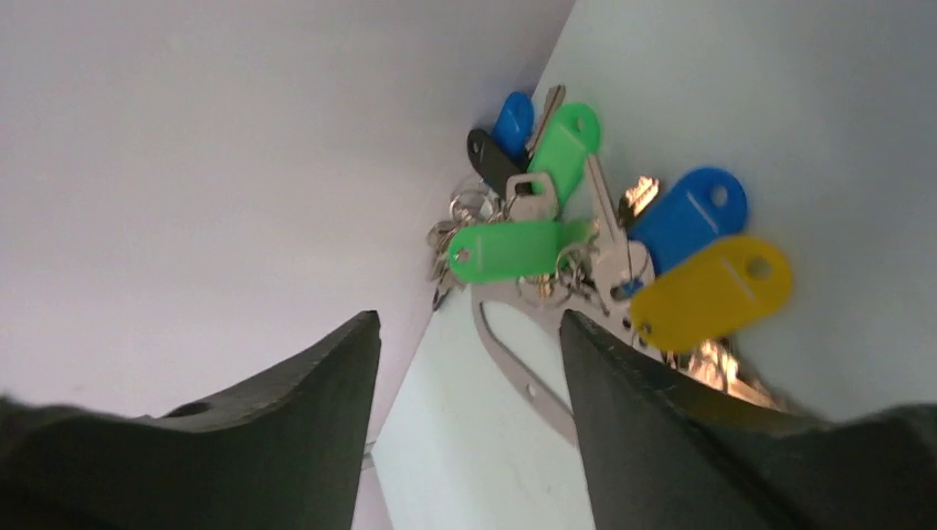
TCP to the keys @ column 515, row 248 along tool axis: 38mm
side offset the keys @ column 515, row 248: Right by 17mm
